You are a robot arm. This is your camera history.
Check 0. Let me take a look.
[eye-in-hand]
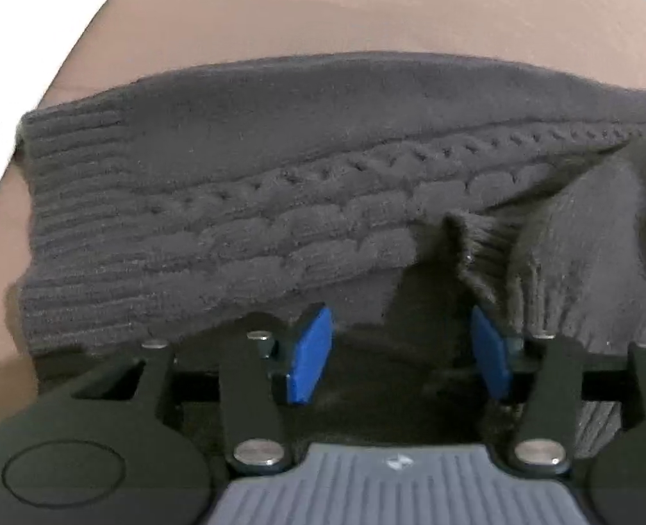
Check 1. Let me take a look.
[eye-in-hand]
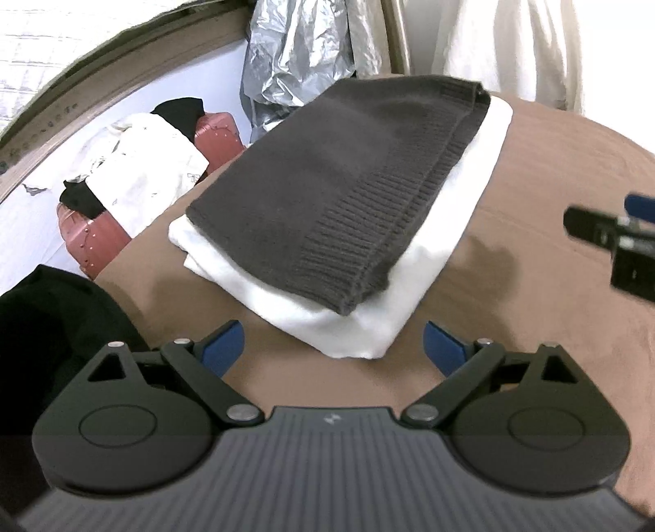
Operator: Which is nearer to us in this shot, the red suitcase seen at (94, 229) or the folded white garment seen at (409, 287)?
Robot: The folded white garment
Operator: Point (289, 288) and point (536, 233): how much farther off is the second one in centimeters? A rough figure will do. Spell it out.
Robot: Five centimetres
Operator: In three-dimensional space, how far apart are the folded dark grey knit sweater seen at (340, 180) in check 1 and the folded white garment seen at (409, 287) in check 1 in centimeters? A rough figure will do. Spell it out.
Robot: Thirteen centimetres
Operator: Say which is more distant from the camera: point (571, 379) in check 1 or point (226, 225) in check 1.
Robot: Point (226, 225) in check 1
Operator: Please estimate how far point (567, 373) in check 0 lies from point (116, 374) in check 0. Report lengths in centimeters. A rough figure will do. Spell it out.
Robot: Nine centimetres
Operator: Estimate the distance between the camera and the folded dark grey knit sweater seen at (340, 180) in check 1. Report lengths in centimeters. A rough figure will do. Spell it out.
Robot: Thirty-one centimetres
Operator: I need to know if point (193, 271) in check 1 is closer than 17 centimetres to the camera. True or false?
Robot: False
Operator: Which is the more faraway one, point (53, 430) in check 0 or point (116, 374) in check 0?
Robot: Point (116, 374) in check 0
